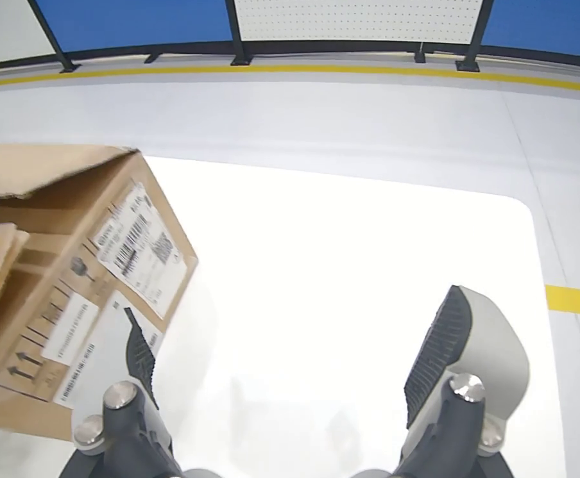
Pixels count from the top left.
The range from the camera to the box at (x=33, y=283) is 20.6 cm.
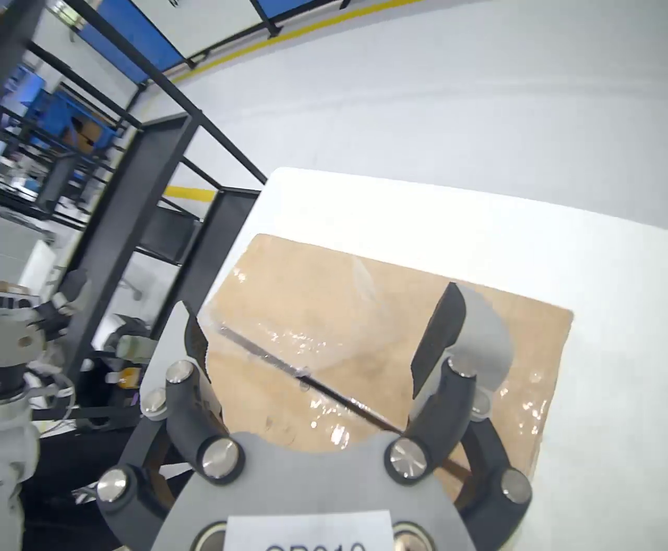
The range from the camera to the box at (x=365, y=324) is 22.0 cm.
